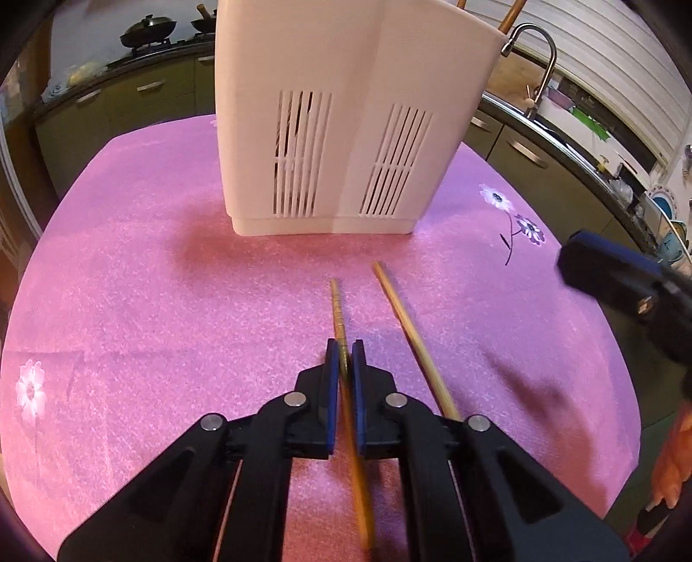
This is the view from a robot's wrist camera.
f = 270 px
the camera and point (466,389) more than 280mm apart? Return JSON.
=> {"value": false}
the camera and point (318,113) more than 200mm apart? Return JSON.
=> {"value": false}
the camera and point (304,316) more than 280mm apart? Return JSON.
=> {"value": false}
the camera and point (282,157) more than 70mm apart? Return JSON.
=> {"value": true}
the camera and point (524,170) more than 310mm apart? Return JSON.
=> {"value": true}
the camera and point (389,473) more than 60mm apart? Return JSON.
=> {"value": true}
